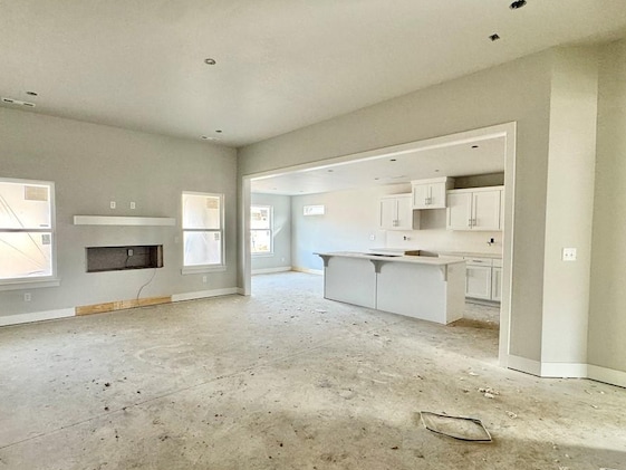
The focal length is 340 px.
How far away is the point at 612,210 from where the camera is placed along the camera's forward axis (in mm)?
3156

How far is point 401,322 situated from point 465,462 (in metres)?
3.08

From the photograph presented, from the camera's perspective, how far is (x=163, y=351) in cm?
376

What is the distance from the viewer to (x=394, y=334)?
4489 millimetres

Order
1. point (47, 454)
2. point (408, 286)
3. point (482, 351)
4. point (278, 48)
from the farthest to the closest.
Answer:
point (408, 286) → point (482, 351) → point (278, 48) → point (47, 454)

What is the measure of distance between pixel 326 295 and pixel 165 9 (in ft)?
17.3

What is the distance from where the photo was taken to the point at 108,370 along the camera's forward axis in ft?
10.6

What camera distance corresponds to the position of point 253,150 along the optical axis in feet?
21.9

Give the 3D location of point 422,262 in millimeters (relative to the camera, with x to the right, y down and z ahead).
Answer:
(1617, 420, 5104)

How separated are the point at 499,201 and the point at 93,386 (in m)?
6.97

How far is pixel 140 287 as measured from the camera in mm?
5879

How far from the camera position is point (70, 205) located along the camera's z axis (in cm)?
515

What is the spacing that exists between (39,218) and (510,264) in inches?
245

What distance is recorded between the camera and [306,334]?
444 cm

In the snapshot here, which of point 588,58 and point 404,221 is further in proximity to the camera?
point 404,221

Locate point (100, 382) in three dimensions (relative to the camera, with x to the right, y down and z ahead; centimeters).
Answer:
(-190, 132, 298)

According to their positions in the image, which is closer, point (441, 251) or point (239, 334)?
point (239, 334)

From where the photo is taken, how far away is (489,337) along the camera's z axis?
4457 mm

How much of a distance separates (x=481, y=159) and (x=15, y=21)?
6.15 metres

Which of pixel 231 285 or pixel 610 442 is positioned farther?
pixel 231 285

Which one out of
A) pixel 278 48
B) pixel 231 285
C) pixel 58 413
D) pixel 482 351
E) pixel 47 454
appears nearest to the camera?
pixel 47 454

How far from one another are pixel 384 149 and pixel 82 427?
4.09 meters

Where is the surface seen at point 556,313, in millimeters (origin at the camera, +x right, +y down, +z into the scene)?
(2273, 735, 3247)
